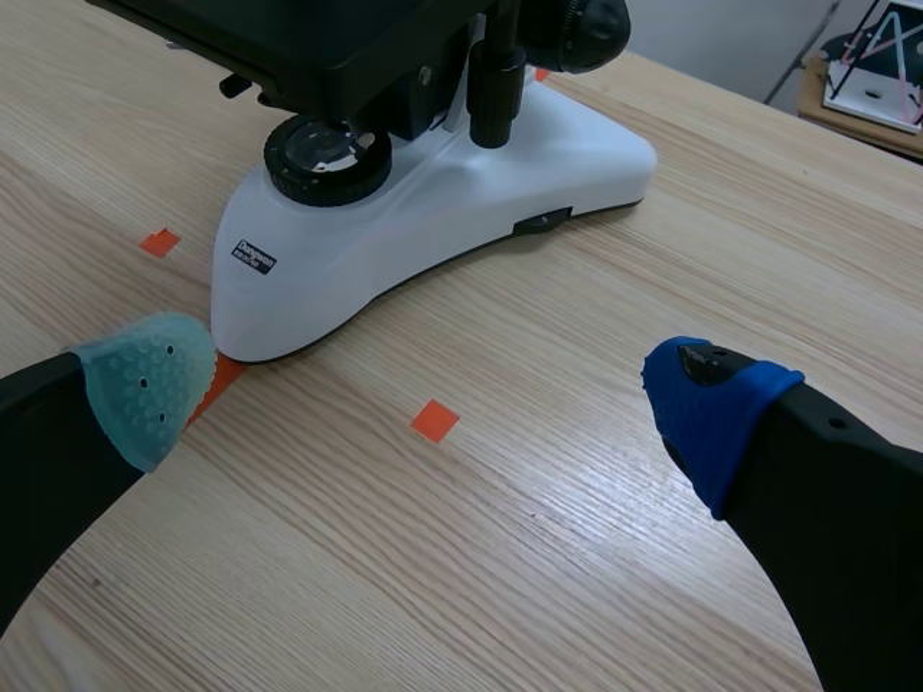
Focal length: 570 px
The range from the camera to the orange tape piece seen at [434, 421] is 303 millimeters.
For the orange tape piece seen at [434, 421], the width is 19 millimeters.
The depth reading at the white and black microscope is 311 millimeters.
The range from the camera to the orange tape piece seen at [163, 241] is 358 millimeters.
